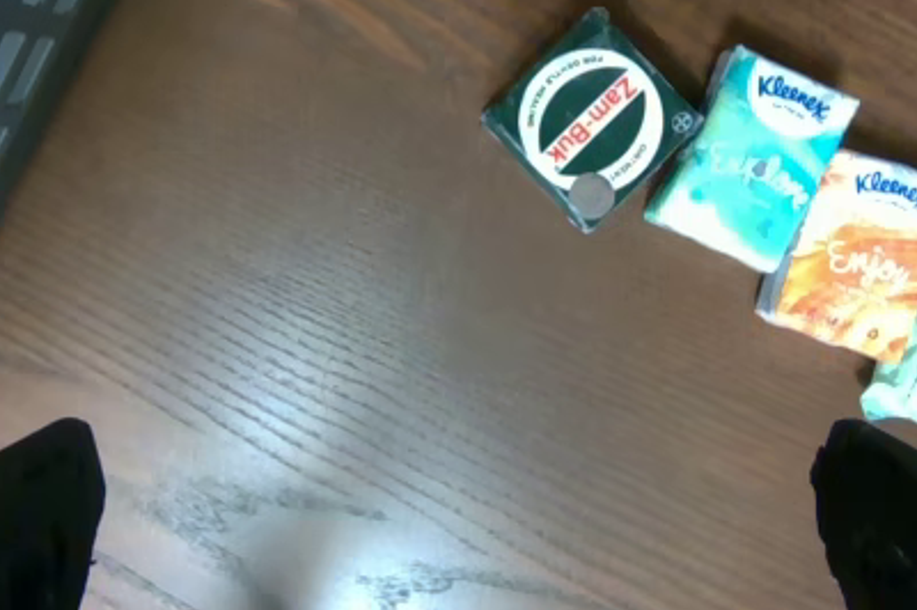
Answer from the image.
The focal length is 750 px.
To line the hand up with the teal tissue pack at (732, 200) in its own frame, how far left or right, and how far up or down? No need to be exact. 0.11 meters to the right, 0.05 meters down
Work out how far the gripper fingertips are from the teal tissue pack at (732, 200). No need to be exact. 0.22 meters
